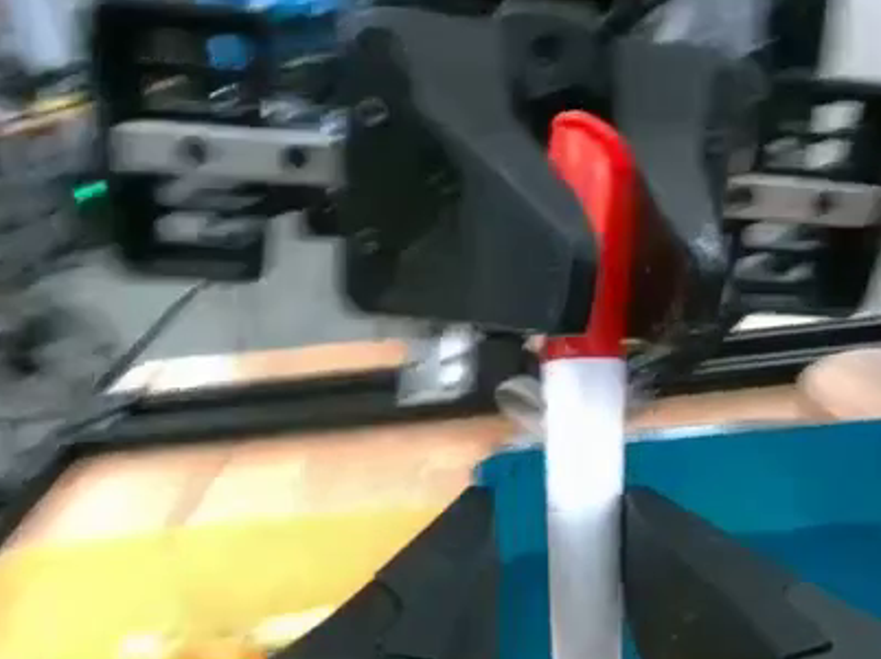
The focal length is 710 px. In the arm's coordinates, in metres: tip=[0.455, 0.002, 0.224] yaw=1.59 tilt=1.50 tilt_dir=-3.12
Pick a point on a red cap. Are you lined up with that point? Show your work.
Red cap: pixel (592, 206)
Where the gripper would land if lowered vertically: (549, 511)
Offset right in the picture ≈ 0.009 m
Offset up in the picture ≈ 0.009 m
Picture right, in the arm's axes = (cos(yaw), sin(yaw)) = (cos(1.59), sin(1.59)) = (-0.019, 1.000)
Picture up, in the arm's axes = (-sin(yaw), cos(yaw)) = (-1.000, -0.019)
Move = offset right · picture right + offset up · picture up = 0.009 · (-0.019, 1.000) + 0.009 · (-1.000, -0.019) = (-0.009, 0.009) m
Target = tip + move = (0.455, 0.002) + (-0.009, 0.009) = (0.446, 0.011) m
Length of the move = √((-0.009)² + 0.009²) = 0.013 m
Lined up (within 0.02 m)? 0.013 < 0.02, so yes
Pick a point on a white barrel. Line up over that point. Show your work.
White barrel: pixel (586, 513)
Where the gripper would land if lowered vertically: (549, 511)
Offset right in the picture ≈ 0.005 m
Offset up in the picture ≈ -0.006 m
Picture right, in the arm's axes = (cos(yaw), sin(yaw)) = (cos(1.59), sin(1.59)) = (-0.019, 1.000)
Picture up, in the arm's axes = (-sin(yaw), cos(yaw)) = (-1.000, -0.019)
Move = offset right · picture right + offset up · picture up = 0.005 · (-0.019, 1.000) + (-0.006) · (-1.000, -0.019) = (0.006, 0.005) m
Target = tip + move = (0.455, 0.002) + (0.006, 0.005) = (0.461, 0.007) m
Length of the move = √(0.006² + 0.005²) = 0.008 m
Lined up before moving (within 0.02 m)? 0.008 < 0.02, so yes
